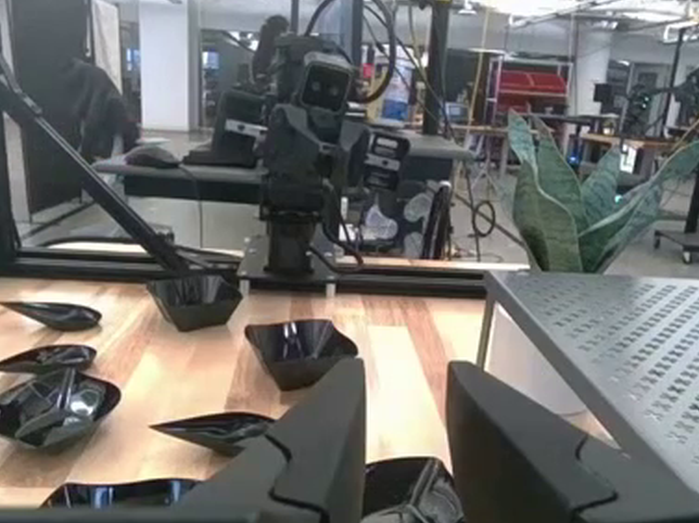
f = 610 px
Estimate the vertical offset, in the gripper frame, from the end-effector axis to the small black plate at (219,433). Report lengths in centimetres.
Down by 18.7cm.
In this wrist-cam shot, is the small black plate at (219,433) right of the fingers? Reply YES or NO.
NO.
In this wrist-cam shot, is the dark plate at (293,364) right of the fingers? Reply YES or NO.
NO.
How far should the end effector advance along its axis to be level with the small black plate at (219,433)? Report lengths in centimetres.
Approx. 26.0cm.
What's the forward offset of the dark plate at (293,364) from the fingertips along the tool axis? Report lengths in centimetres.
Approx. 34.7cm.
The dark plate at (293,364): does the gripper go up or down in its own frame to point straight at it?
Down.
